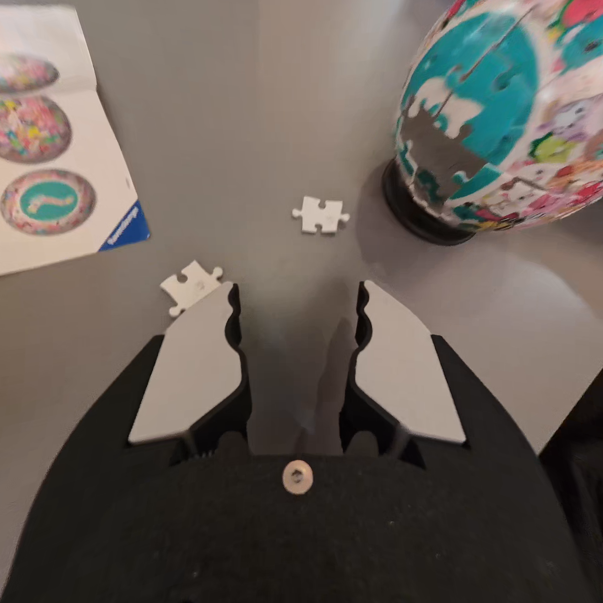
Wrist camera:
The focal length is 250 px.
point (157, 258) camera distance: 151 millimeters.
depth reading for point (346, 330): 162 millimeters.
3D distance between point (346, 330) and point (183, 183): 145 millimeters.
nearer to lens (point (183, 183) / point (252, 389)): Point (252, 389).
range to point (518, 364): 180 millimeters.
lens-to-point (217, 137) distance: 186 millimeters.
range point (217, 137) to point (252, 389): 179 millimeters.
